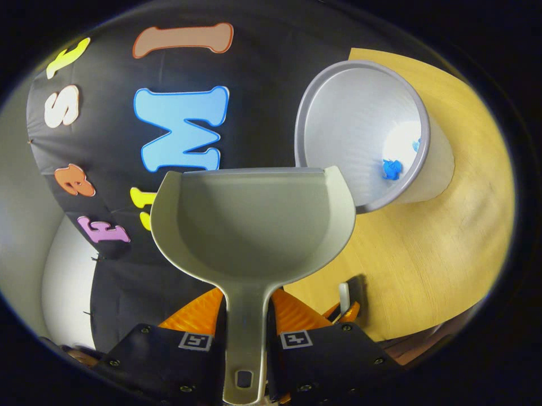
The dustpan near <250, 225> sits 0.162 metres from the camera.
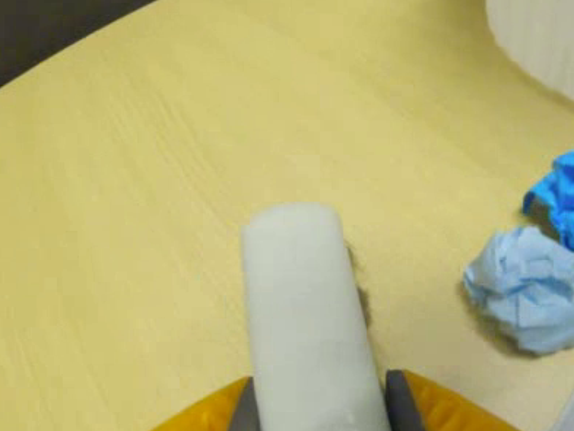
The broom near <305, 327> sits 0.136 metres from the camera.
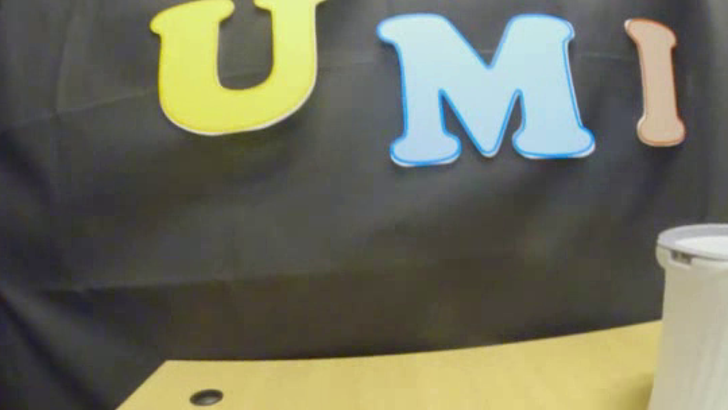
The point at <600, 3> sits 0.707 metres from the camera.
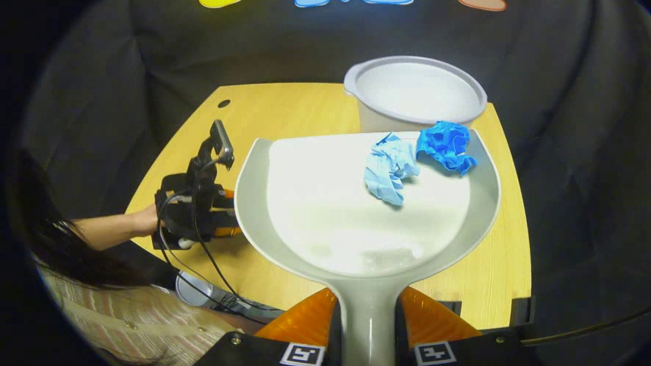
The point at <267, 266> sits 0.435 metres from the camera.
